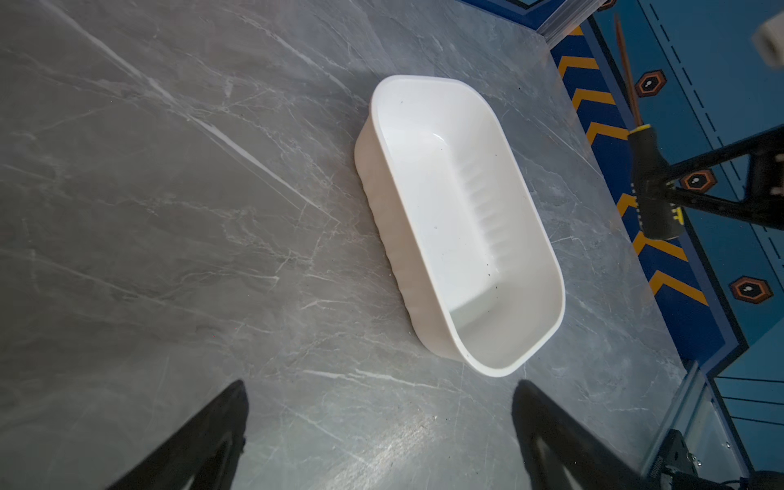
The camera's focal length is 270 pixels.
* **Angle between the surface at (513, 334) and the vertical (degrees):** 10
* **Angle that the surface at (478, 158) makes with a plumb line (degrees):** 14
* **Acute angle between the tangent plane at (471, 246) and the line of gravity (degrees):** 89
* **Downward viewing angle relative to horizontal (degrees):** 55
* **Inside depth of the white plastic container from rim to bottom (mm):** 63
